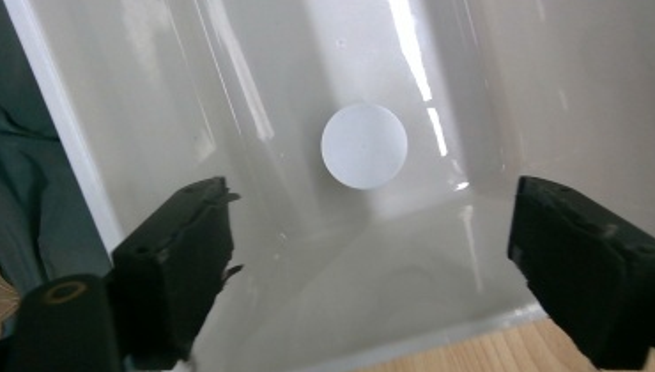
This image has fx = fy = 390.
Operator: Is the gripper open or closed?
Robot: Open
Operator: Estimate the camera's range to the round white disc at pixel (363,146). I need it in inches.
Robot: 7.1 inches.
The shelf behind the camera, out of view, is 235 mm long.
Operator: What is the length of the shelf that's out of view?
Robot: 235 mm
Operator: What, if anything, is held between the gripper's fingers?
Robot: Nothing
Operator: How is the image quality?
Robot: Slightly soft and grainy, with some glare
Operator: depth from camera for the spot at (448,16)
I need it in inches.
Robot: 8.5 inches.
